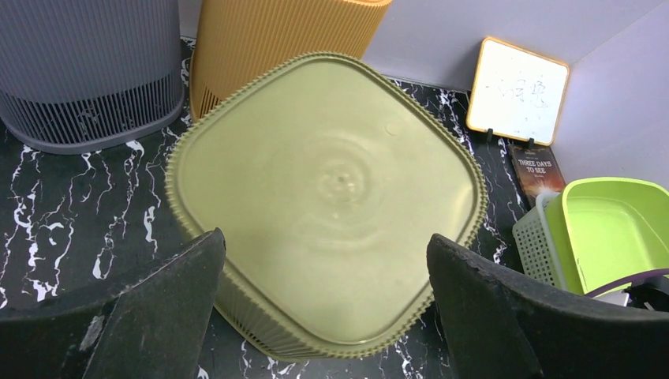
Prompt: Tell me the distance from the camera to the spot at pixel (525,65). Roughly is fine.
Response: about 829 mm

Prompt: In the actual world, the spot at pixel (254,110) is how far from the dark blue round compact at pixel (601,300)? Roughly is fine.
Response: not found

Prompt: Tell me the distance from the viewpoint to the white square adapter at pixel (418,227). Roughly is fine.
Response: can't see any white square adapter

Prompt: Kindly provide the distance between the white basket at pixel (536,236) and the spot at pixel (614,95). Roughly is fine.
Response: about 414 mm

